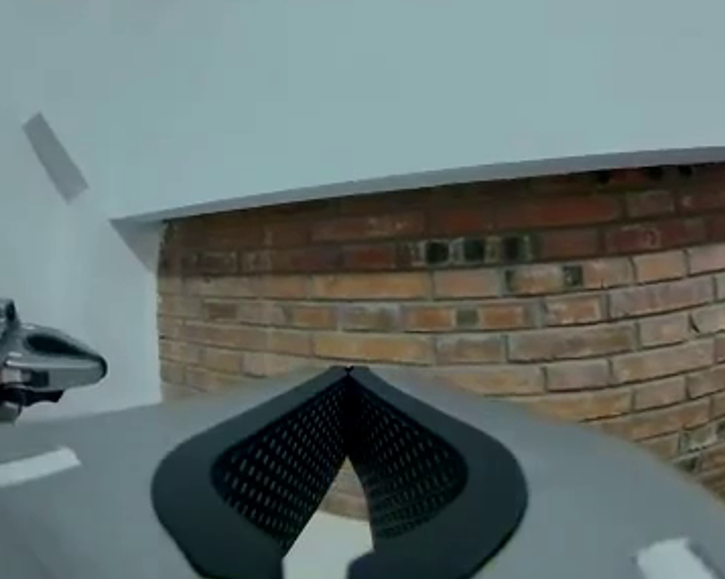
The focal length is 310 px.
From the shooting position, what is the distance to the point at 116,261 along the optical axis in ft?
2.166

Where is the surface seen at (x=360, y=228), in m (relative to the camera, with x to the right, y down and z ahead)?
(-0.004, -0.119, 0.592)

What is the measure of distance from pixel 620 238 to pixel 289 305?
65.4cm

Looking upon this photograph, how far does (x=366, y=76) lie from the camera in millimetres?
413

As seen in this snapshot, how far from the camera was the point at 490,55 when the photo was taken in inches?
14.03

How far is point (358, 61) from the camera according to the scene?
41.5 cm

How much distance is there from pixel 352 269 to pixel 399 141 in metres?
0.271

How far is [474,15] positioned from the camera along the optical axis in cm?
35.3

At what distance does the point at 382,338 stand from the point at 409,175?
1.013 ft

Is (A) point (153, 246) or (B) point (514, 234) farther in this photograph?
(A) point (153, 246)

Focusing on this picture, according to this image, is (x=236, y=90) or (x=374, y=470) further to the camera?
(x=236, y=90)

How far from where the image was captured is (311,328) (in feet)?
2.076

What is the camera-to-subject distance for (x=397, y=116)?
406 millimetres

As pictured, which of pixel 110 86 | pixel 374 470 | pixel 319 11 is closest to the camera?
pixel 374 470

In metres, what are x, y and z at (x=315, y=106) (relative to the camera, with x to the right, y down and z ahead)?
(-0.078, -0.298, 0.441)

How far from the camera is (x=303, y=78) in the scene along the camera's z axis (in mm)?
444

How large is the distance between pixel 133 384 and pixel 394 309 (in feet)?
2.341

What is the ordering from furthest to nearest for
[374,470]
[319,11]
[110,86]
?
[110,86]
[319,11]
[374,470]

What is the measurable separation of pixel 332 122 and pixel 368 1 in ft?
0.852

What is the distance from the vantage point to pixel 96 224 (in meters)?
0.599

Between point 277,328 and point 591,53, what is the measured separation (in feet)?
2.508

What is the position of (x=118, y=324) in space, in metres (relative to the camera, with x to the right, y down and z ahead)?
(-0.619, 0.115, 0.675)

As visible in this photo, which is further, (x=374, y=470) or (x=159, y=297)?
(x=159, y=297)
